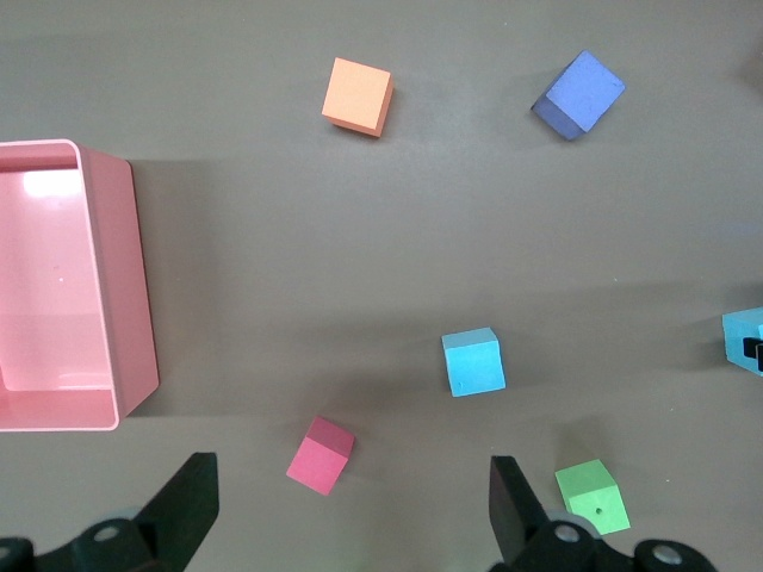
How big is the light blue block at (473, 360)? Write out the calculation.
Actual size ≈ 7.4 cm
Edges: (468, 332), (479, 393)
Apparent size = √((479 - 468)² + (393 - 332)²) = 62 px
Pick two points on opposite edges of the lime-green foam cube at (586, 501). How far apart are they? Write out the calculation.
Actual size ≈ 6.5 cm
Edges: (566, 508), (618, 491)
Apparent size = √((618 - 566)² + (508 - 491)²) = 55 px
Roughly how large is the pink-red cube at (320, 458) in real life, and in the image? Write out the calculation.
Actual size ≈ 7.9 cm
Edges: (307, 485), (337, 427)
Apparent size = √((337 - 307)² + (485 - 427)²) = 65 px
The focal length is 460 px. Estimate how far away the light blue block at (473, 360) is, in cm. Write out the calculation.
Distance = focal length × actual size / apparent size = 460 × 7.4 / 62 = 54.9 cm
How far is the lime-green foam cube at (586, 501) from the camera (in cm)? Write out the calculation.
Distance = focal length × actual size / apparent size = 460 × 6.5 / 55 = 54.4 cm
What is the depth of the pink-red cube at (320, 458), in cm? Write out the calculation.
Distance = focal length × actual size / apparent size = 460 × 7.9 / 65 = 55.9 cm
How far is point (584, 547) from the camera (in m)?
0.10
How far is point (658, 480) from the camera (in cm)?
60.2
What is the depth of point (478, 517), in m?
0.63
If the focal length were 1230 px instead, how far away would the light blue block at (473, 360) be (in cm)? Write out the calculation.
Distance = focal length × actual size / apparent size = 1230 × 7.4 / 62 = 146.8 cm
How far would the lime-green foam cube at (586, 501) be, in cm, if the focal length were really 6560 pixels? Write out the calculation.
Distance = focal length × actual size / apparent size = 6560 × 6.5 / 55 = 775.3 cm
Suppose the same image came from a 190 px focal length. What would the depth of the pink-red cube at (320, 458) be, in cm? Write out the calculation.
Distance = focal length × actual size / apparent size = 190 × 7.9 / 65 = 23.1 cm
